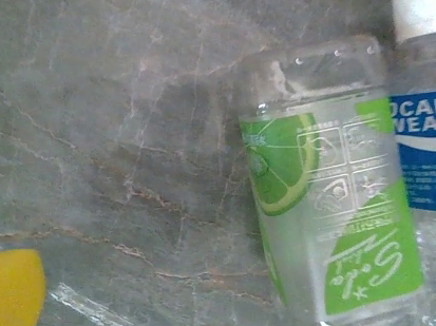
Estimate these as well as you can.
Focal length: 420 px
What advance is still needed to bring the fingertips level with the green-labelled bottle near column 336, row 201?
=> I'd say 1.8 in.
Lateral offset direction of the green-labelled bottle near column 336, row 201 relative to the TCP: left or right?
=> The green-labelled bottle near column 336, row 201? right.
